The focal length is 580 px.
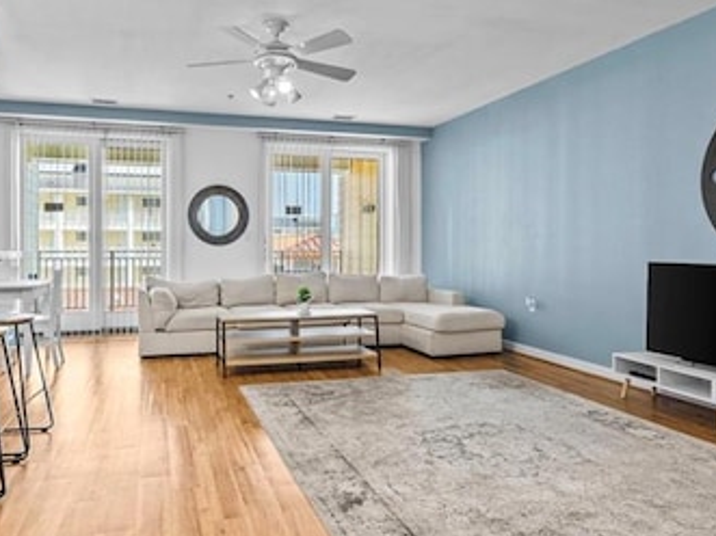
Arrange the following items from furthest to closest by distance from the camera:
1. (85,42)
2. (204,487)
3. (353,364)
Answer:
(353,364) > (85,42) > (204,487)

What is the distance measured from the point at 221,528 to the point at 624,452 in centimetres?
218

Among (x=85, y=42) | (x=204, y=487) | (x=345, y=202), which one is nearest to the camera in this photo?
(x=204, y=487)

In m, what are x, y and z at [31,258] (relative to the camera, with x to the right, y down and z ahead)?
(-3.85, -0.12, 6.45)

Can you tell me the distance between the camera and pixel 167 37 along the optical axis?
4304 mm

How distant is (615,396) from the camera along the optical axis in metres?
4.52

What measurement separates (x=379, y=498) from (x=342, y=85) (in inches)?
168

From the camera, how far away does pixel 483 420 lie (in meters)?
3.81

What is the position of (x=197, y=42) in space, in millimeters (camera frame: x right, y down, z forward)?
(-1273, -1775, 4414)

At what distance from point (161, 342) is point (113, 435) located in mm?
2309

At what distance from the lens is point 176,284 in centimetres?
612

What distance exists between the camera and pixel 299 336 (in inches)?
207

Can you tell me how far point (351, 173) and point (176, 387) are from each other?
14.2ft

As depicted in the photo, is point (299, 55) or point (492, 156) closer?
point (299, 55)

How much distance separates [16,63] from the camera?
4.78 m

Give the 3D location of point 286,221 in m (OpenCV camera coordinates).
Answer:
(-0.98, -0.62, 7.61)

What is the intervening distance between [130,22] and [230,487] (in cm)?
323

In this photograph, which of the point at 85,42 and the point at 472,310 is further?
the point at 472,310

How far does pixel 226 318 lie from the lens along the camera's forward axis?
507cm

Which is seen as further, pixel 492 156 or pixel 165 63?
pixel 492 156

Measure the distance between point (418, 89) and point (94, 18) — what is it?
10.7ft

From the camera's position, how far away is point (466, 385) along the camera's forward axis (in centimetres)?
471

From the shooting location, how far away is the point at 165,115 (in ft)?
22.1
